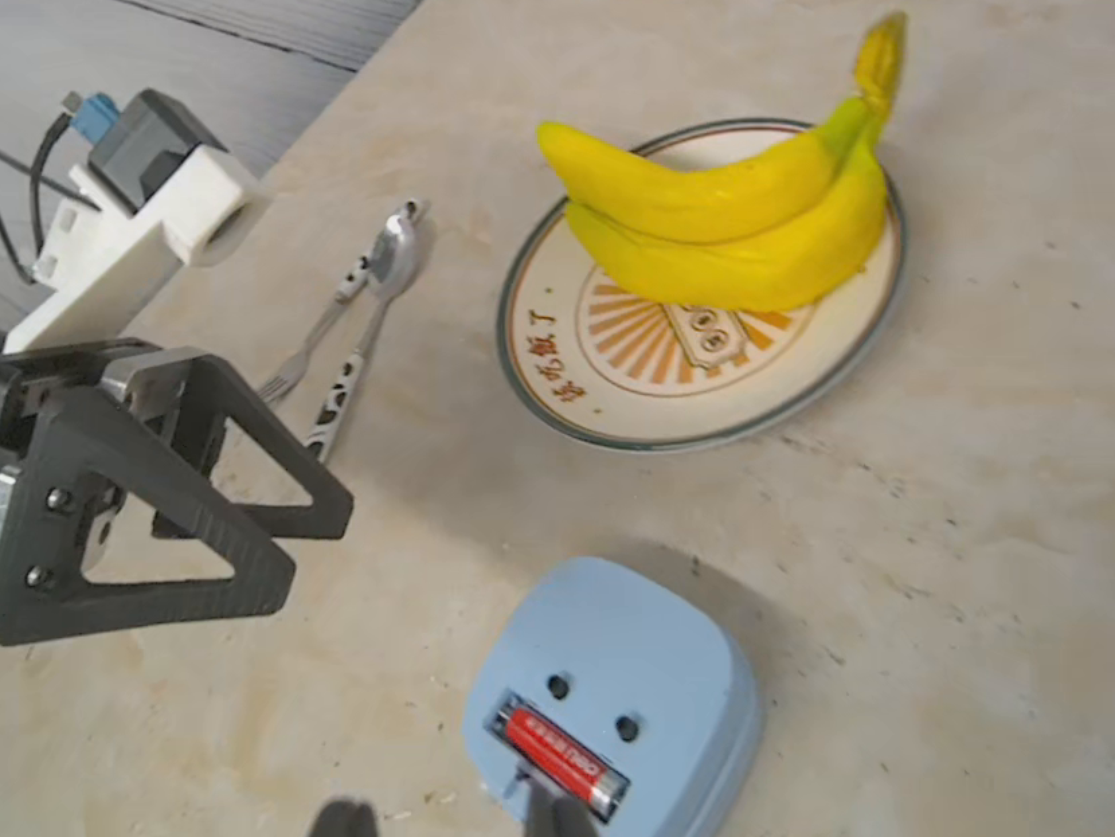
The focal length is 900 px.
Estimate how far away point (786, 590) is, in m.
0.342
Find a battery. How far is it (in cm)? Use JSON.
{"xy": [519, 724], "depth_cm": 32.2}
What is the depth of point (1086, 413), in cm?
33.0
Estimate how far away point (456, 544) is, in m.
0.427
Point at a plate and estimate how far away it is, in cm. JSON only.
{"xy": [645, 376], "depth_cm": 42.6}
